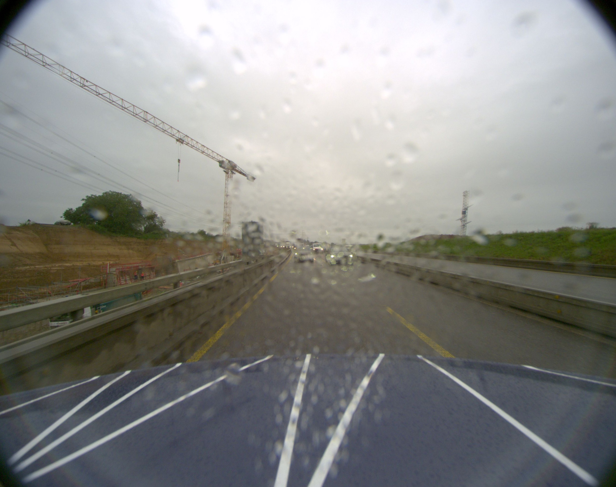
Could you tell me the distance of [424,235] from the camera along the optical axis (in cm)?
5979

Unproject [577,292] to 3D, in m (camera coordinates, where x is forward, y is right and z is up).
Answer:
(6.75, 8.38, -1.44)

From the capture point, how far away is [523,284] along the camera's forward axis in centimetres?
801

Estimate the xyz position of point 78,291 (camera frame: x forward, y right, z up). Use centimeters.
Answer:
(3602, -3839, -754)

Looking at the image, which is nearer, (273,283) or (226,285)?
(226,285)

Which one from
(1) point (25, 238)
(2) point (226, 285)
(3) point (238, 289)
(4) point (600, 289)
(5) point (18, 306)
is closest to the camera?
(2) point (226, 285)

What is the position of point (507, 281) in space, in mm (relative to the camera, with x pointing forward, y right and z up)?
(8648, 7939, -1414)

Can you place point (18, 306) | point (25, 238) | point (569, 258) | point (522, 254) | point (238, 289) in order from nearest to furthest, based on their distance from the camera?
1. point (238, 289)
2. point (569, 258)
3. point (522, 254)
4. point (18, 306)
5. point (25, 238)

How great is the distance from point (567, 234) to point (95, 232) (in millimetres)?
95055

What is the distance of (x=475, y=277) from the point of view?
9.81m

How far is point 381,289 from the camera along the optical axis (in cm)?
784

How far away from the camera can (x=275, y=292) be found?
306 inches

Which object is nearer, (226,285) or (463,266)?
(226,285)

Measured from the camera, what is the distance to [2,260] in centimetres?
4081

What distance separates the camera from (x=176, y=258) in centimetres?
6149

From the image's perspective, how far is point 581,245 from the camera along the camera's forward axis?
15857 mm

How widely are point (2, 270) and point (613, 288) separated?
7339 cm

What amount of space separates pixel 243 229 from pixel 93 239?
246 feet

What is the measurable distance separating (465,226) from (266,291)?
48216 mm

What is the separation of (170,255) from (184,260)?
3855mm

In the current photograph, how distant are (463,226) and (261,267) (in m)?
47.1

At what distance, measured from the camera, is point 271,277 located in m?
11.2

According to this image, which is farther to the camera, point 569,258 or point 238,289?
point 569,258
